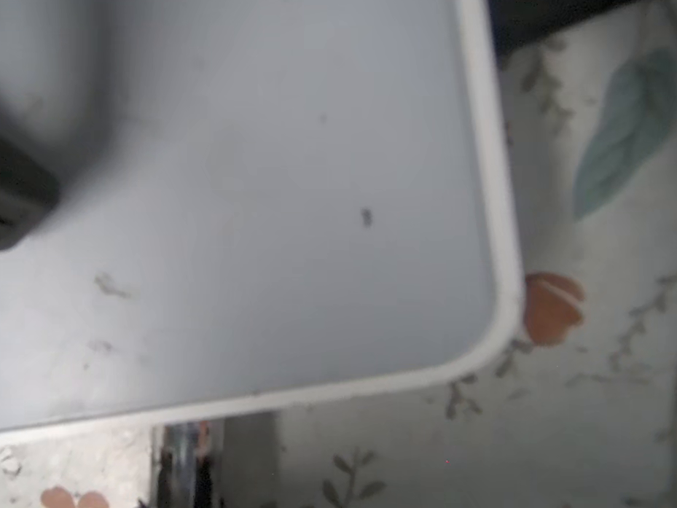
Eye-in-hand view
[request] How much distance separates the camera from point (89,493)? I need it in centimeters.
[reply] That's 8.9 cm.
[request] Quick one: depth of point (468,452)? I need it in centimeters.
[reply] Around 9.5 cm.
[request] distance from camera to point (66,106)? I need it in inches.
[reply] It's roughly 2.4 in from the lens.
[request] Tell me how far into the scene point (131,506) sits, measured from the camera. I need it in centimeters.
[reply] I'd estimate 9.1 cm.
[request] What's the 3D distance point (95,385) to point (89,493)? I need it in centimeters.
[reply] Roughly 4.0 cm.
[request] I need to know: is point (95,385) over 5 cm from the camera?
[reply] yes
